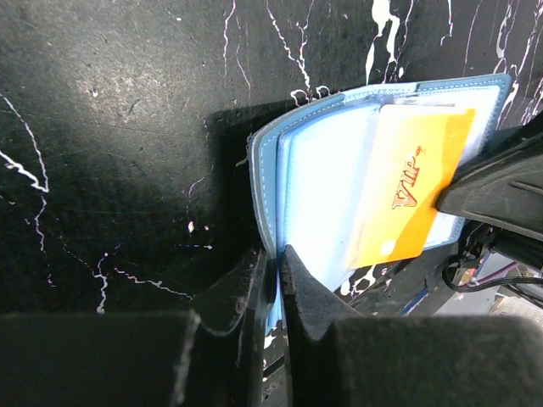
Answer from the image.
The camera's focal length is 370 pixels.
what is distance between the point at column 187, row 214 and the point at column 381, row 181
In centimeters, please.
about 9.0 cm
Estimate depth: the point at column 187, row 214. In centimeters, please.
about 12.2 cm
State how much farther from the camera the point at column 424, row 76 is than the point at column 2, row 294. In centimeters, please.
about 9.2 cm
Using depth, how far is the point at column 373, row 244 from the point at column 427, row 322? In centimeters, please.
about 16.0 cm
